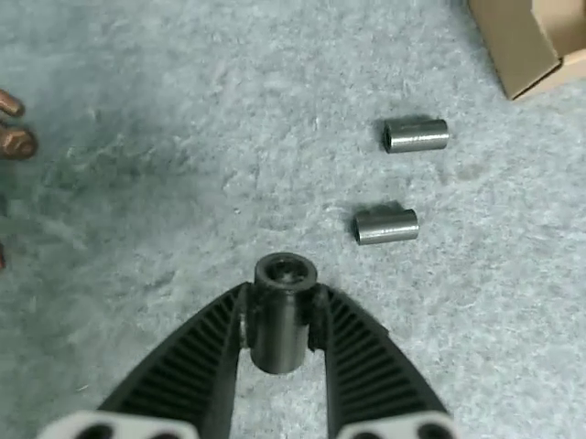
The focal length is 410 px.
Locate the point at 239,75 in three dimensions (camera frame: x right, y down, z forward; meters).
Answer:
(-0.040, -0.089, 0.255)

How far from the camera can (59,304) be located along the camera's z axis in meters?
0.236

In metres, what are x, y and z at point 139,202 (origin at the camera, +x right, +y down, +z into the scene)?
(-0.097, -0.010, 0.244)

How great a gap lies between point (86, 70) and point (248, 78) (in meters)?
0.099

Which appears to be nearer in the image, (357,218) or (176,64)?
(357,218)

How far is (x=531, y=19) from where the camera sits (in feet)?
0.693

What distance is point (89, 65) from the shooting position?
9.98 inches

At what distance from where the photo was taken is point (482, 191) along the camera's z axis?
0.249 meters

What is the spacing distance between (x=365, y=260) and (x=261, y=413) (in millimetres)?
104

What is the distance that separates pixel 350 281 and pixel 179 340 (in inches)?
6.13

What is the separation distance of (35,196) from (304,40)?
7.34 inches

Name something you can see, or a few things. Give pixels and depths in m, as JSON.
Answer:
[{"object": "black sleeve", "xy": [277, 333], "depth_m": 0.119}]

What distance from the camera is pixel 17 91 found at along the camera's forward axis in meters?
0.251

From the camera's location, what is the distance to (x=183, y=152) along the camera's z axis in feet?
0.815

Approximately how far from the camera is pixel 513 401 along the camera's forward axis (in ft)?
0.771

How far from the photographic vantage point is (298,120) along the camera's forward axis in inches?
9.92
